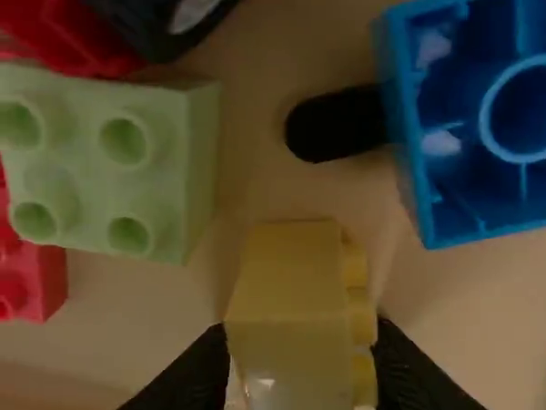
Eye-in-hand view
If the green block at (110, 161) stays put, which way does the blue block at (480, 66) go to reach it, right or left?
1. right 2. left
2. left
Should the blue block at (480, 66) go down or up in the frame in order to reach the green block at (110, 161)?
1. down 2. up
1. down
